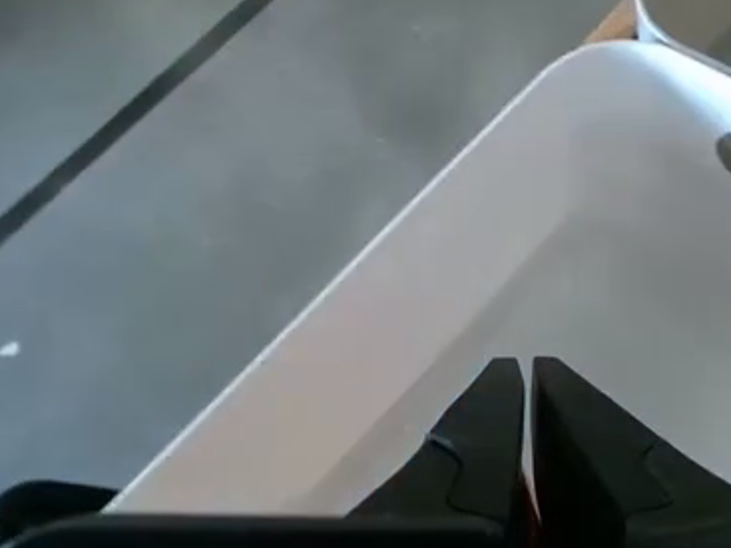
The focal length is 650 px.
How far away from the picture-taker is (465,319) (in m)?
0.206

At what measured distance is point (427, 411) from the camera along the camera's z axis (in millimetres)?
209

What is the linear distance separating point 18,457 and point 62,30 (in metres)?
1.136

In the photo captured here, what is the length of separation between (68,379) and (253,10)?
0.958 metres

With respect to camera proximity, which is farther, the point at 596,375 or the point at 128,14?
the point at 128,14

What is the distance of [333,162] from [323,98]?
0.180 m

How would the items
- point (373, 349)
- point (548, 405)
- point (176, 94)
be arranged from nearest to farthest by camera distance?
point (548, 405)
point (373, 349)
point (176, 94)

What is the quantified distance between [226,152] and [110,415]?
23.08 inches

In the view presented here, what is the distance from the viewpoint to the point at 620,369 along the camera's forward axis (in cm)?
19.6

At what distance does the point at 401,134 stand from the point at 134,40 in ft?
2.700

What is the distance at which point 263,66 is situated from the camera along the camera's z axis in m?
1.560

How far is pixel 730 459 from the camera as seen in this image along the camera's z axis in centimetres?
17.5

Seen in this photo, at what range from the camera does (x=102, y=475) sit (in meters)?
1.225

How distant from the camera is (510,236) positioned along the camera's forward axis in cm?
19.5

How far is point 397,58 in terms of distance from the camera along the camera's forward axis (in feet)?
4.738

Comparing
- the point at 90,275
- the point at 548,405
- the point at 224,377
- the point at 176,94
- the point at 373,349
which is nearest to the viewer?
the point at 548,405

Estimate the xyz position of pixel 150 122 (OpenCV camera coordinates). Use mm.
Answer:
(-485, -350, 1591)

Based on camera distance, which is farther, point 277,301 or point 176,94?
point 176,94

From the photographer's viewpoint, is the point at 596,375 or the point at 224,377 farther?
the point at 224,377

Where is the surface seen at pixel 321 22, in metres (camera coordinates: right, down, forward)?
(-0.097, -0.595, 1.569)

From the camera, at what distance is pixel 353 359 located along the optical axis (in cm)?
17.5

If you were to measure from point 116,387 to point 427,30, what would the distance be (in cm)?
98.2

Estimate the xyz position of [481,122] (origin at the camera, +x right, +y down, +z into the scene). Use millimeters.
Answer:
(237, -308, 1293)
